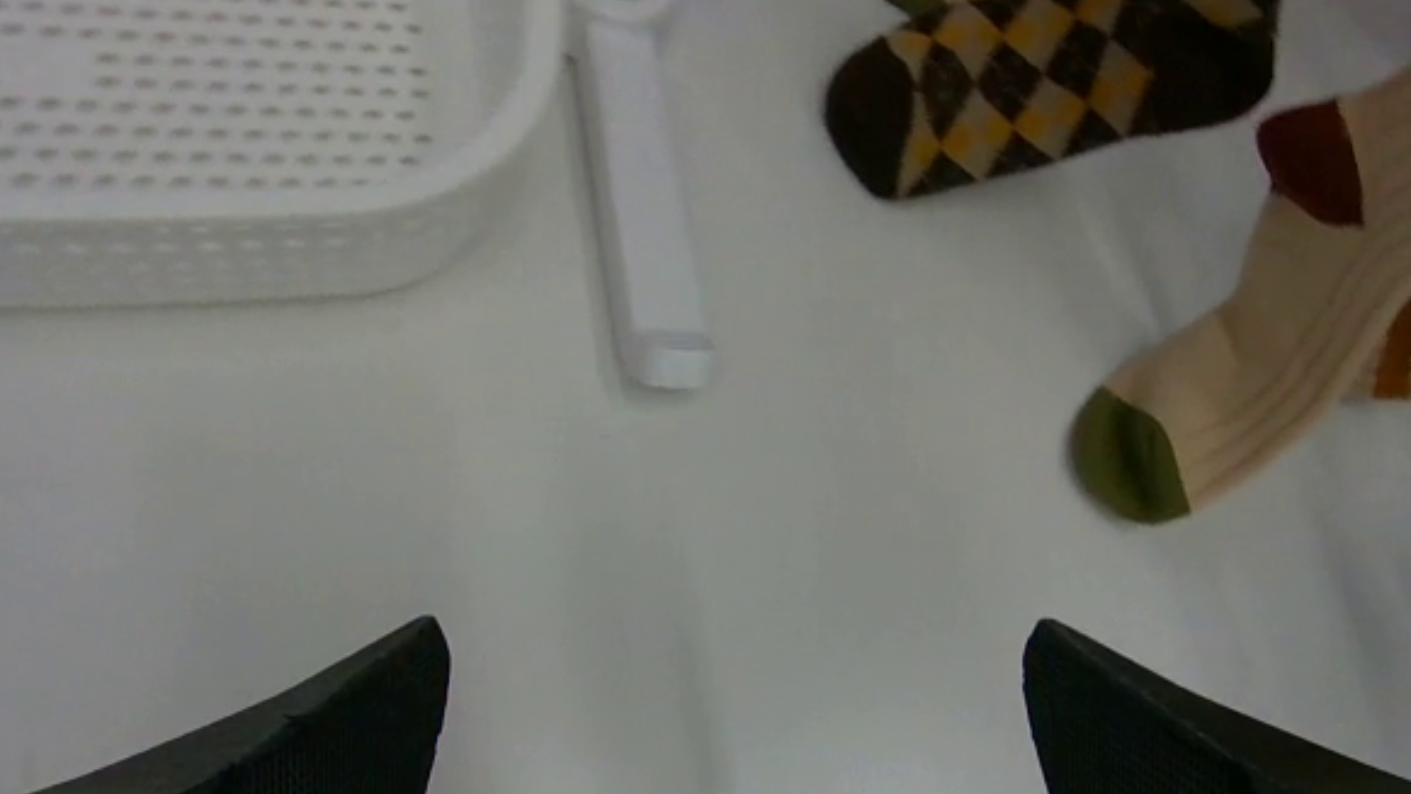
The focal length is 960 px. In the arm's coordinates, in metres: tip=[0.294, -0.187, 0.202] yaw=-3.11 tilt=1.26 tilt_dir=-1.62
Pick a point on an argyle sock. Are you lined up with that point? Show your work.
Argyle sock: at (1152, 40)
Where the gripper would land if lowered straight down: (603, 789)
Gap right in the picture ≈ 0.175 m
Gap up in the picture ≈ 0.264 m
Picture right, in the arm's axes = (cos(yaw), sin(yaw)) = (cos(-3.11), sin(-3.11)) = (-1.000, -0.032)
Picture up, in the arm's axes = (-sin(yaw), cos(yaw)) = (0.032, -1.000)
Move = gap right × picture right + gap up × picture up = 0.175 × (-1.000, -0.032) + 0.264 × (0.032, -1.000) = (-0.167, -0.270) m
Goal = tip + move = (0.294, -0.187) + (-0.167, -0.270) = (0.127, -0.457) m
Length of the move = √((-0.167)² + (-0.270)²) = 0.317 m
Lined up (within 0.02 m)? 0.317 ≥ 0.02, so no
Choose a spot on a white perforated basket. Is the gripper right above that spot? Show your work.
White perforated basket: at (217, 125)
Where the gripper would land if lowered straight down: (603, 789)
Gap right in the picture ≈ -0.156 m
Gap up in the picture ≈ 0.230 m
Picture right, in the arm's axes = (cos(yaw), sin(yaw)) = (cos(-3.11), sin(-3.11)) = (-1.000, -0.032)
Picture up, in the arm's axes = (-sin(yaw), cos(yaw)) = (0.032, -1.000)
Move = gap right × picture right + gap up × picture up = -0.156 × (-1.000, -0.032) + 0.230 × (0.032, -1.000) = (0.163, -0.225) m
Goal = tip + move = (0.294, -0.187) + (0.163, -0.225) = (0.457, -0.412) m
Length of the move = √(0.163² + (-0.225)²) = 0.278 m
Lined up (within 0.02 m)? 0.278 ≥ 0.02, so no
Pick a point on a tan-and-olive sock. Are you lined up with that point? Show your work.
Tan-and-olive sock: at (1400, 178)
Where the gripper would land if lowered straight down: (603, 789)
Gap right in the picture ≈ 0.234 m
Gap up in the picture ≈ 0.186 m
Picture right, in the arm's axes = (cos(yaw), sin(yaw)) = (cos(-3.11), sin(-3.11)) = (-1.000, -0.032)
Picture up, in the arm's axes = (-sin(yaw), cos(yaw)) = (0.032, -1.000)
Move = gap right × picture right + gap up × picture up = 0.234 × (-1.000, -0.032) + 0.186 × (0.032, -1.000) = (-0.228, -0.193) m
Goal = tip + move = (0.294, -0.187) + (-0.228, -0.193) = (0.066, -0.380) m
Length of the move = √((-0.228)² + (-0.193)²) = 0.299 m
Lined up (within 0.02 m)? 0.299 ≥ 0.02, so no
